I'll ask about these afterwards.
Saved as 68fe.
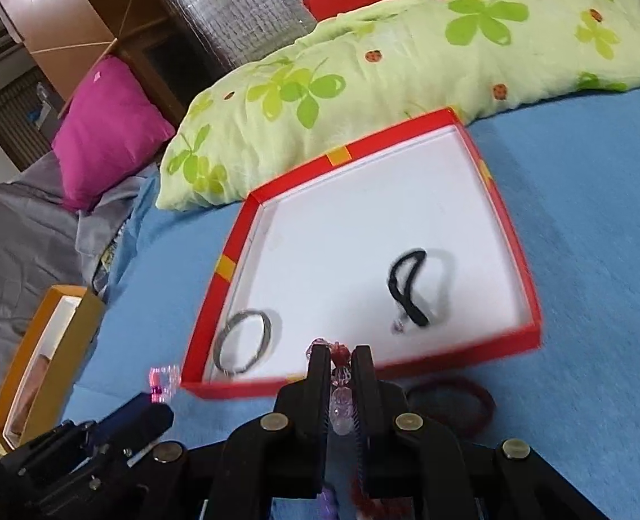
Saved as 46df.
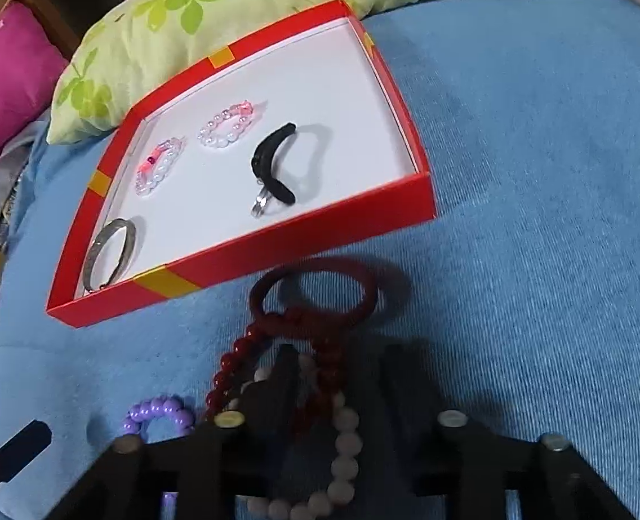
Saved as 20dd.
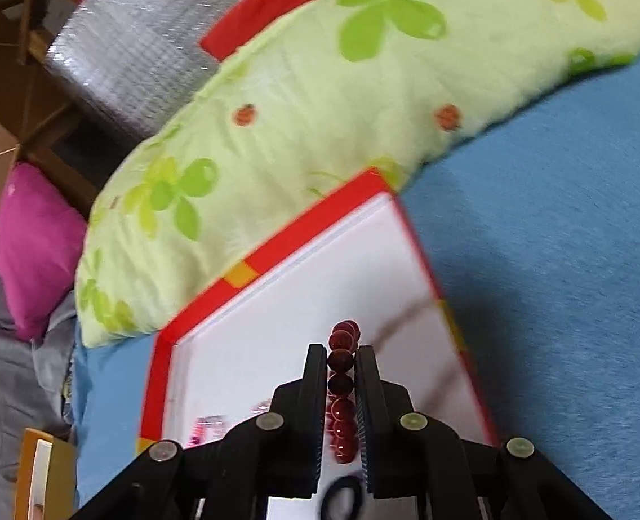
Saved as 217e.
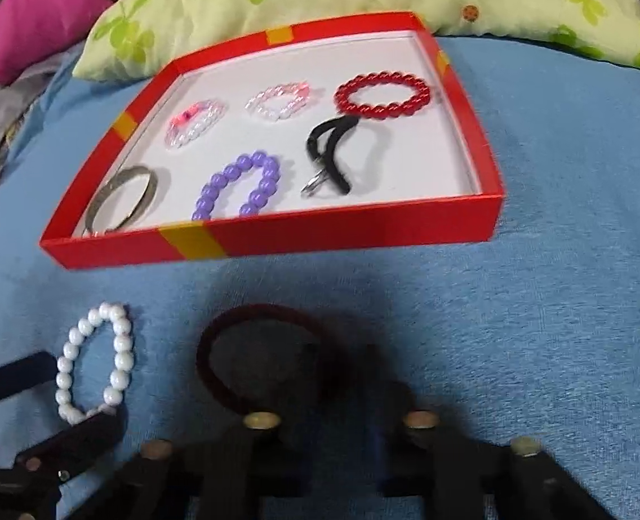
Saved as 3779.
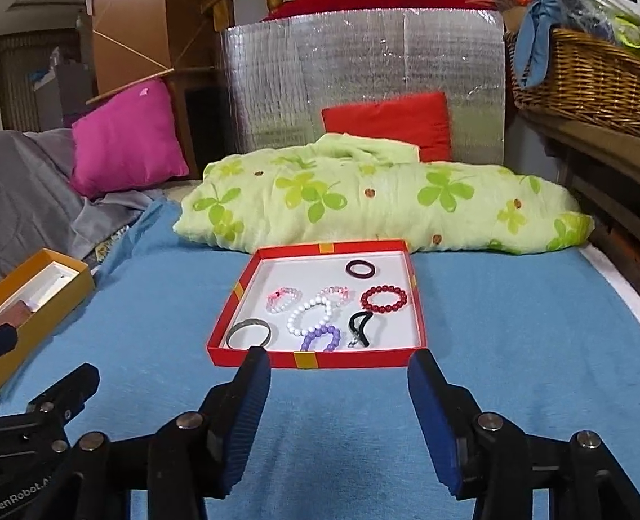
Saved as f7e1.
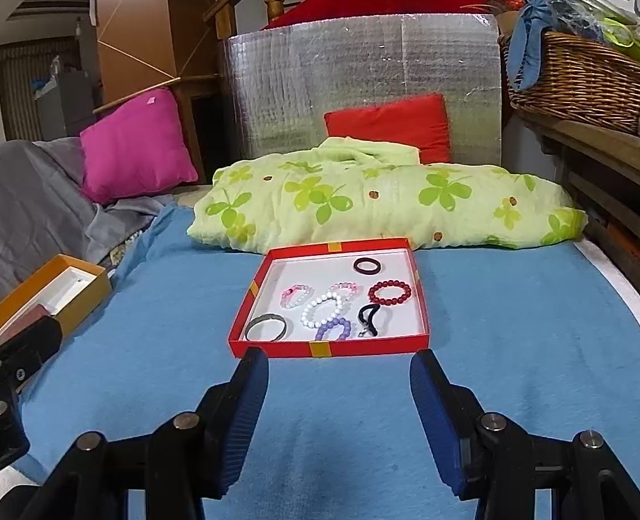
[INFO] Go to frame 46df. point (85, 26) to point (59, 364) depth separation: 0.44 m.
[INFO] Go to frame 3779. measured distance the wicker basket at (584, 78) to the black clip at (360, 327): 0.72 m.
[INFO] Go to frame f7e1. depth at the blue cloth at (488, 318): 0.45 m.
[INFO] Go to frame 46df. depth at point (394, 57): 0.23 m.
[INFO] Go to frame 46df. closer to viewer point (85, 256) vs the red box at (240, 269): The red box at (240, 269).
